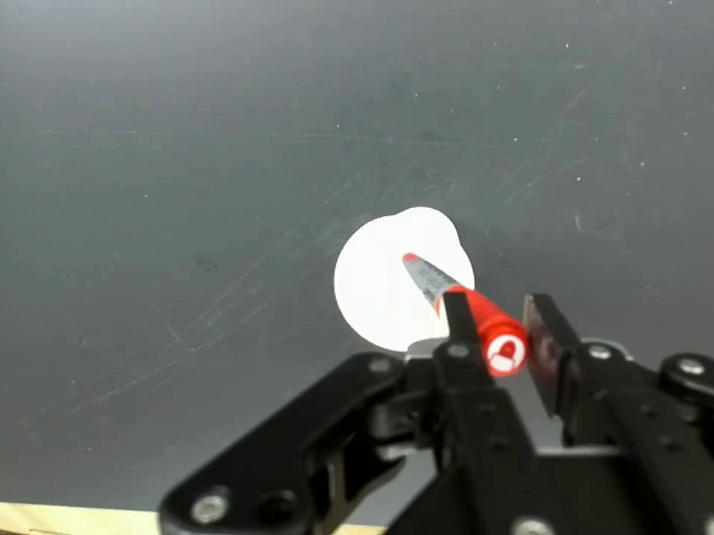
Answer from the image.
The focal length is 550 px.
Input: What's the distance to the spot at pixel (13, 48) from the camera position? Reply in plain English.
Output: 47.1 cm, roughly.
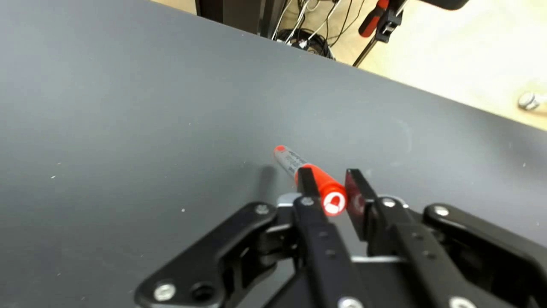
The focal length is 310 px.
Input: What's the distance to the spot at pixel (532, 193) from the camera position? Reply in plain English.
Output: 35.2 cm, roughly.
